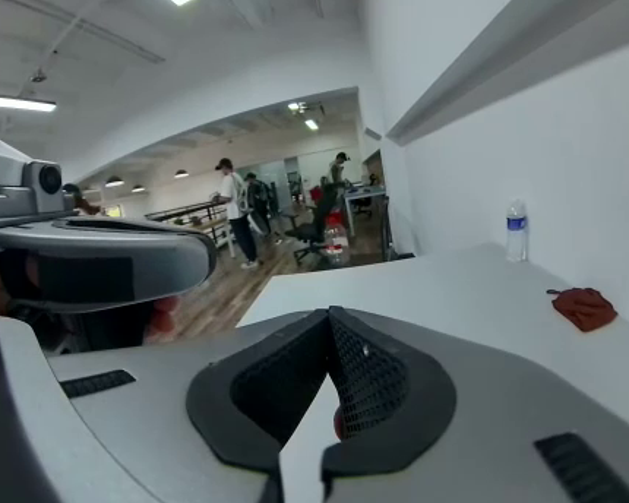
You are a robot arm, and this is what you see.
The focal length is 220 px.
Depth check: which is nearer the camera, the spot at pixel column 514, row 301 or the spot at pixel column 388, row 177?
Answer: The spot at pixel column 514, row 301
Which would the camera see as farther away: the spot at pixel column 495, row 328 or the spot at pixel column 385, row 168?
Answer: The spot at pixel column 385, row 168
How far back from the lens is the spot at pixel column 338, row 16? A rough figure will do.
Answer: Approximately 5 ft
From this vantage point, how far off is the spot at pixel column 221, row 6? A rough figure will do.
Answer: Approximately 4 ft
